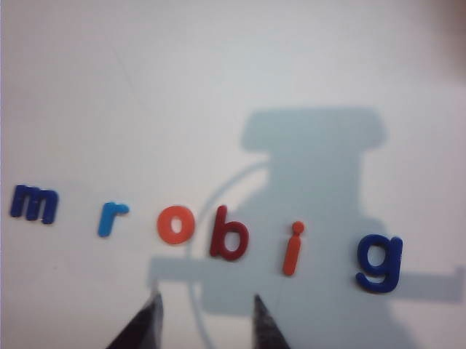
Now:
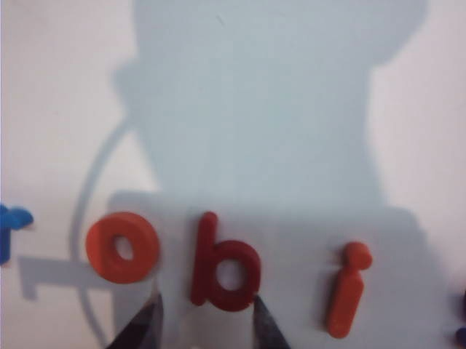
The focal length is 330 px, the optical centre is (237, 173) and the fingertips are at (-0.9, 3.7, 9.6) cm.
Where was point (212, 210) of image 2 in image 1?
[225, 204]
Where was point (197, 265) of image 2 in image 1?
[214, 234]
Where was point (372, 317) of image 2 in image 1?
[308, 265]
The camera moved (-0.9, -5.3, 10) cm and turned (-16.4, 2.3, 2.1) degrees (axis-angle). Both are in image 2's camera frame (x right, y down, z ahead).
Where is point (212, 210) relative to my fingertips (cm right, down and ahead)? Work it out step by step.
Same point in image 1: (225, 204)
Lens distortion: small
Corrected for the turn = (225, 204) rotated by (16.4, -2.3, -2.1) degrees = (211, 109)
Disparity in y = 109 − 210 = -101 px
Pixels from centre = 109 − 173 = -64 px
Depth = (focal length × move down − pixels from centre × move ahead) ÷ disparity = (330 × (-5.3) − (-64) × 10) ÷ (-101) = (-1749 − (-640)) ÷ (-101) = -1109 ÷ (-101) = 11.0 cm
Right of the camera = (x − centre x) × depth ÷ focal length = (212 − 237) × 11.0 ÷ 330 = -0.8 cm
Down from the camera = (y − centre y) × depth ÷ focal length = (210 − 173) × 11.0 ÷ 330 = 1.2 cm
Offset = (right, down, depth) − fingertips = (-0.8, 1.2, 11.0) − (-0.9, 3.7, 9.6) = (0.1, -2.5, 1.4) cm
If I closed now, would that point be between the fingertips? no
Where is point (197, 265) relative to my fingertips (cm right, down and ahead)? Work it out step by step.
Same point in image 1: (214, 234)
Lens distortion: small
Corrected for the turn = (214, 234) rotated by (16.4, -2.3, -2.1) degrees = (201, 140)
Disparity in y = 140 − 265 = -125 px
Pixels from centre = 140 − 173 = -33 px
Depth = (focal length × move down − pixels from centre × move ahead) ÷ disparity = (330 × (-5.3) − (-33) × 10) ÷ (-125) = (-1749 − (-330)) ÷ (-125) = -1419 ÷ (-125) = 11.4 cm
Right of the camera = (x − centre x) × depth ÷ focal length = (197 − 237) × 11.4 ÷ 330 = -1.4 cm
Down from the camera = (y − centre y) × depth ÷ focal length = (265 − 173) × 11.4 ÷ 330 = 3.2 cm
Offset = (right, down, depth) − fingertips = (-1.4, 3.2, 11.4) − (-0.9, 3.7, 9.6) = (-0.5, -0.5, 1.8) cm
If I closed now, would that point be between the fingertips? no
